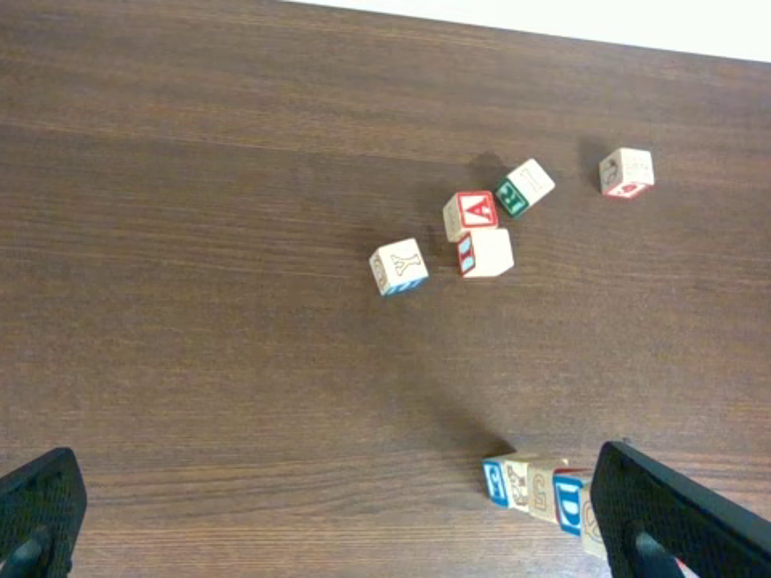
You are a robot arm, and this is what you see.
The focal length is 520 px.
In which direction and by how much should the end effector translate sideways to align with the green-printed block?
136 mm right

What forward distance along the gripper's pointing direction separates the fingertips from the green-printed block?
Approximately 343 mm

